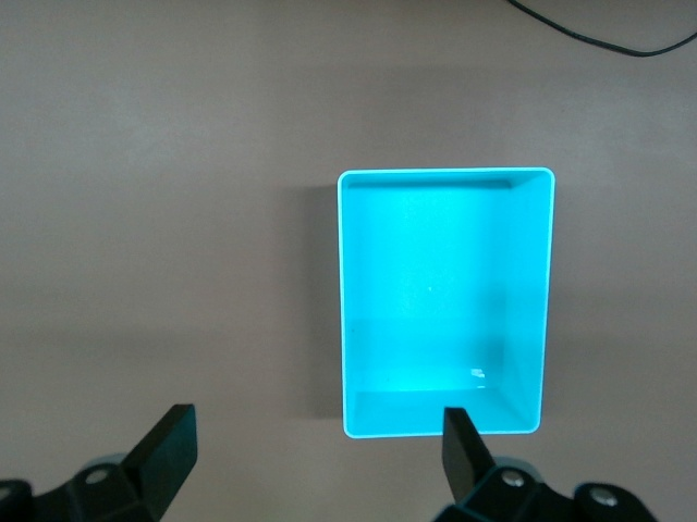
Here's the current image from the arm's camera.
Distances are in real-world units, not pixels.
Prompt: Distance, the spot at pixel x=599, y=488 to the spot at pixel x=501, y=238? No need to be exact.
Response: 48 cm

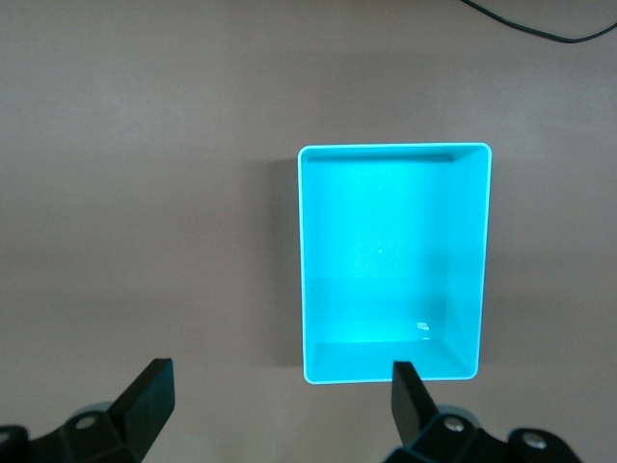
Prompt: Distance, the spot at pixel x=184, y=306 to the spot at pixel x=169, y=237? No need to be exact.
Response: 11 cm

